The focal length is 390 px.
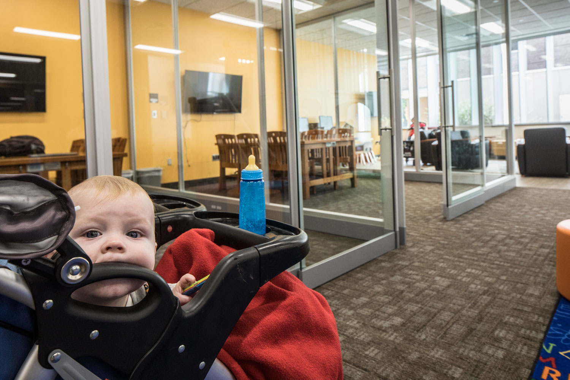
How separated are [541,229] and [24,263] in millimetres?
3917

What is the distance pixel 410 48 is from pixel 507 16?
4.95 metres

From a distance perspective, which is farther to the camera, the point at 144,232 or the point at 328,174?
the point at 328,174

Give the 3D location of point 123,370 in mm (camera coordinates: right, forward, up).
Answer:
(-220, 539, -246)

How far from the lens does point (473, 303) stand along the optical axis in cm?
201

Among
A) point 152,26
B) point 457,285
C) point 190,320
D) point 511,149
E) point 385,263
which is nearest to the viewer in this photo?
point 190,320

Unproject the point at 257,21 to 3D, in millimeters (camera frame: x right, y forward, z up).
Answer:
(-184, 2637, 1123)

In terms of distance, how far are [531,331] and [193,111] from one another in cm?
298

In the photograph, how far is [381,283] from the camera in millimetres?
2322

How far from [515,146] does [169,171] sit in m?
6.98

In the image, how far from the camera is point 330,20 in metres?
2.66

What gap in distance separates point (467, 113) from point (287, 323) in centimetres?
454

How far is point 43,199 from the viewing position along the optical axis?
419 mm

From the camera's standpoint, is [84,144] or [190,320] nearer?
[190,320]

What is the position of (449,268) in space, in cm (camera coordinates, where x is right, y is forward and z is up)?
(106, 255, -50)

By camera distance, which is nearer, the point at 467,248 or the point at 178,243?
the point at 178,243

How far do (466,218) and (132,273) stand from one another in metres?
4.01

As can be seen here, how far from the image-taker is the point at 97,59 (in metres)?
1.80

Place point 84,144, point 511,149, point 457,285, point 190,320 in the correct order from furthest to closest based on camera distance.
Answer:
point 511,149
point 457,285
point 84,144
point 190,320

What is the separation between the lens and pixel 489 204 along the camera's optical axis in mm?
4680

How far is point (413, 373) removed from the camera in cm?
143

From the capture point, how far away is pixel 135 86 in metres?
3.36

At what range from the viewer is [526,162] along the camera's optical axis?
7004mm
